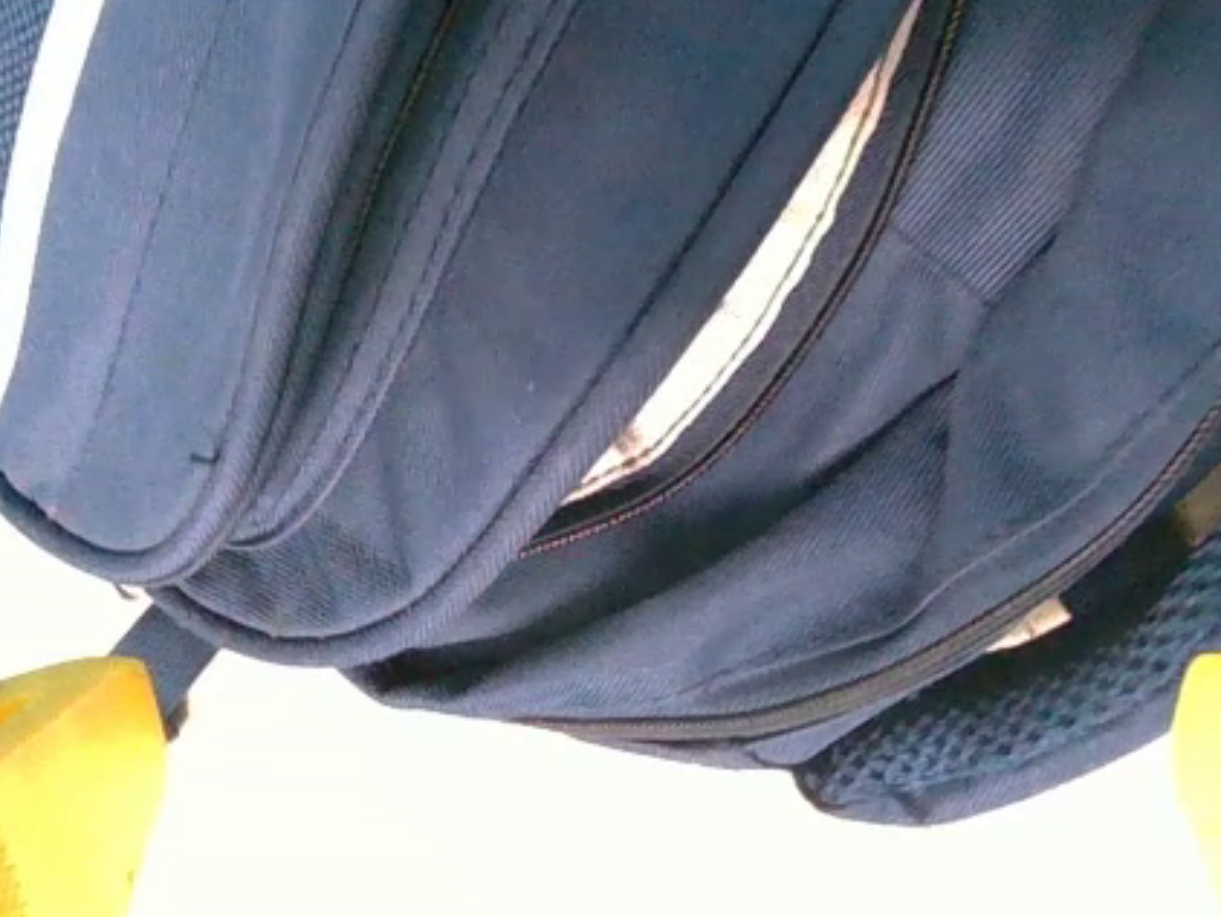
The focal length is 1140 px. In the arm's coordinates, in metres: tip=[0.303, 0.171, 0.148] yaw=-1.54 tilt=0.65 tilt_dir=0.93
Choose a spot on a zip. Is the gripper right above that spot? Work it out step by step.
Zip: at (909, 672)
Spot straight below the gripper: (945, 500)
Gap right in the image: about -0.006 m
Gap up in the image: about -0.028 m
Image right, in the arm's axes = (cos(yaw), sin(yaw)) = (cos(-1.54), sin(-1.54)) = (0.031, -1.000)
Image up, in the arm's axes = (-sin(yaw), cos(yaw)) = (1.000, 0.031)
Move = gap right * image right + gap up * image up = -0.006 * (0.031, -1.000) + (-0.028) * (1.000, 0.031) = (-0.028, 0.005) m
Goal = tip + move = (0.303, 0.171) + (-0.028, 0.005) = (0.275, 0.176) m
Length of the move = sqrt((-0.028)^2 + 0.005^2) = 0.028 m
Lined up (within 0.02 m)? 0.028 >= 0.02, so no
